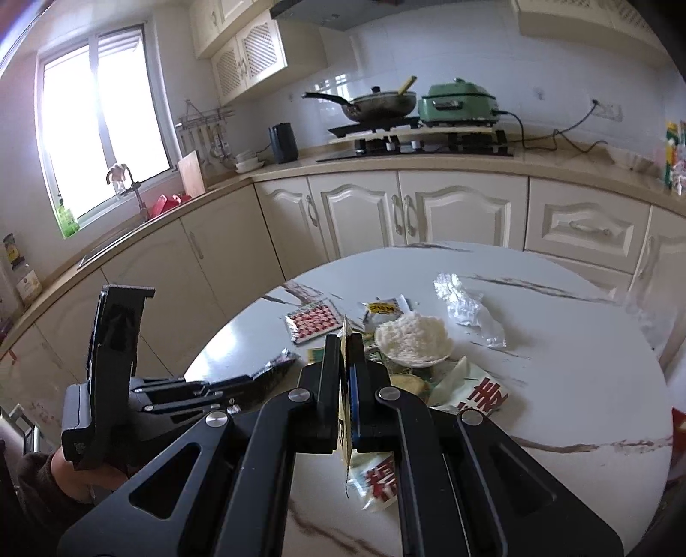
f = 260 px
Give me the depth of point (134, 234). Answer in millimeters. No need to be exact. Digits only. 819
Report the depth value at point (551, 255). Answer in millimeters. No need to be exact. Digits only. 563
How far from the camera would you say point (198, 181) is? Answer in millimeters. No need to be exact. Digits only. 1143
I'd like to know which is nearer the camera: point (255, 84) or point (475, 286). point (475, 286)
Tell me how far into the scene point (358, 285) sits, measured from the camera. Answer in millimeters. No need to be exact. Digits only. 359
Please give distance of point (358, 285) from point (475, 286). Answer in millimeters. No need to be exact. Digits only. 155
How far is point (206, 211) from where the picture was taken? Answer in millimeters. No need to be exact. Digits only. 1063
